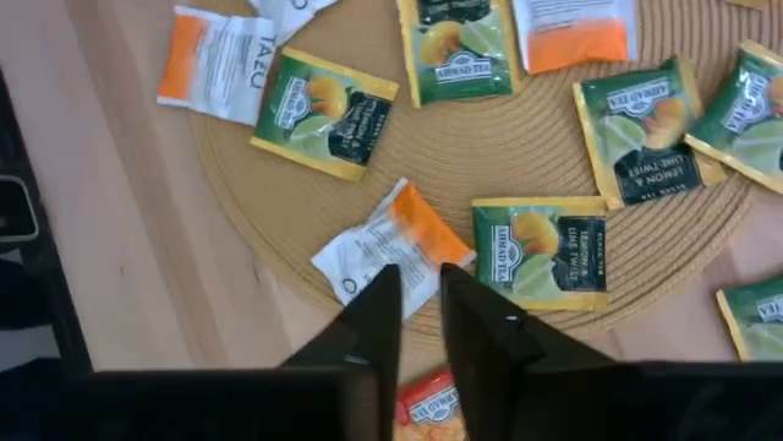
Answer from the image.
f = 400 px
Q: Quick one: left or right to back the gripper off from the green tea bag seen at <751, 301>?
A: left
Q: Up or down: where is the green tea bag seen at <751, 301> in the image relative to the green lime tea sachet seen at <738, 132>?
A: down
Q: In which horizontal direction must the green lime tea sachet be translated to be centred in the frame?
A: left
